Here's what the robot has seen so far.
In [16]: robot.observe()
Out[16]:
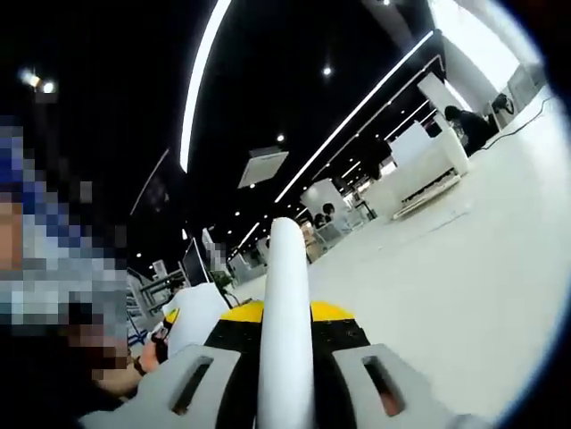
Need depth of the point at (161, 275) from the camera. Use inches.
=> 156 inches
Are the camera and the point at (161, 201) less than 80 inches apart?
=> Yes
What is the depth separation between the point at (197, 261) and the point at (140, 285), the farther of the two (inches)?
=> 120 inches
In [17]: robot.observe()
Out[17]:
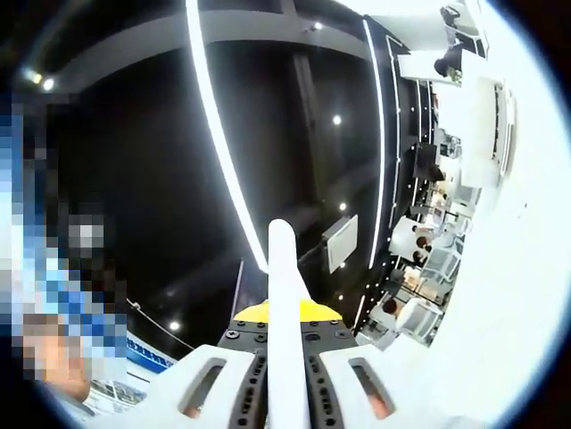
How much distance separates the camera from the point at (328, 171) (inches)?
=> 118 inches
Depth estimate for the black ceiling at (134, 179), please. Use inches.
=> 55 inches
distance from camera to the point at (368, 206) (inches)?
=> 162 inches
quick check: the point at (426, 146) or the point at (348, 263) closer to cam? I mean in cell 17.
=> The point at (426, 146)
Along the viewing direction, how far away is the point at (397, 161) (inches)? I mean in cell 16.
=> 29 inches
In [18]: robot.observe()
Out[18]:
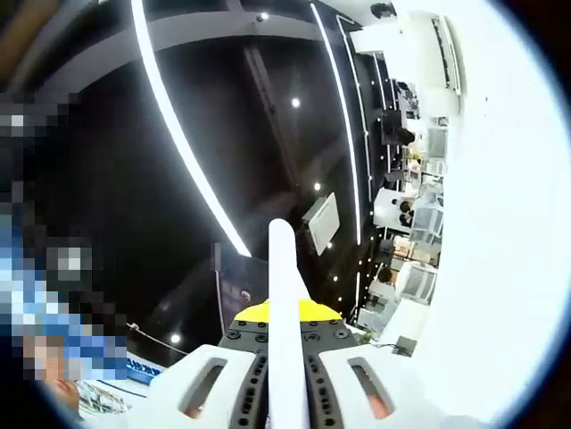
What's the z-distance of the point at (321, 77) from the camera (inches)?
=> 115 inches
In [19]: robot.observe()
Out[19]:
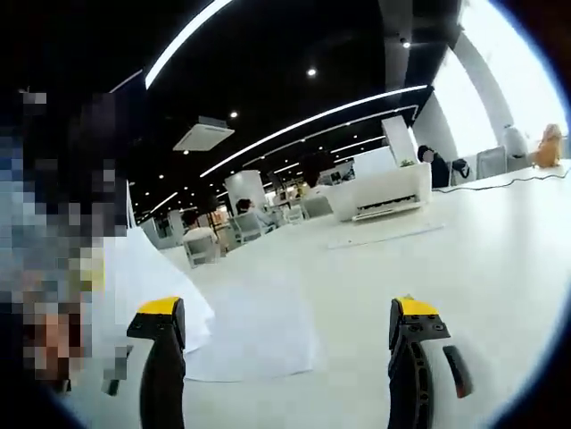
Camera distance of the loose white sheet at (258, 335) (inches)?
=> 7 inches
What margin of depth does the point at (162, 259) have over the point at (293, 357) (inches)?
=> 6 inches
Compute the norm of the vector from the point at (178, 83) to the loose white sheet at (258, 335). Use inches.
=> 115 inches
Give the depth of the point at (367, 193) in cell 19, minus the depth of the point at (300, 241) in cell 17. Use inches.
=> -98 inches
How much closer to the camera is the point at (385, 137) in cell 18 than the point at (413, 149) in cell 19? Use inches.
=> 73 inches
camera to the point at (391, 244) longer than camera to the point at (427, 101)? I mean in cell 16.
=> No
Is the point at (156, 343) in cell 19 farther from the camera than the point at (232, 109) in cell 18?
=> No
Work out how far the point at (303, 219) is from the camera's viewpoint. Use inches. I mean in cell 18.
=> 130 inches
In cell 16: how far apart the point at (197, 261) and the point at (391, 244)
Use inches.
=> 31 inches
